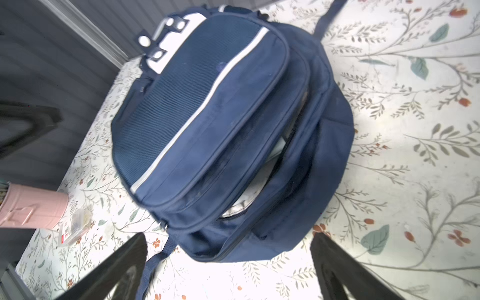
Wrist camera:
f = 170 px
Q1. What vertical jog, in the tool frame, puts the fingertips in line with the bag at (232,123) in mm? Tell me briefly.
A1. 33mm up relative to the gripper axis.

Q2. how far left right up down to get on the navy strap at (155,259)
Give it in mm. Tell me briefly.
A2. Approximately 117mm to the left and 182mm down.

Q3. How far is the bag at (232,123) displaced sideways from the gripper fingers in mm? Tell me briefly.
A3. Best guess: 3mm to the right.

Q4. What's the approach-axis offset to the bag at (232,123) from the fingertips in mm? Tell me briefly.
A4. 91mm ahead.

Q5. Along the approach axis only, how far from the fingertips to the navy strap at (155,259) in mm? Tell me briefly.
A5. Around 101mm forward.

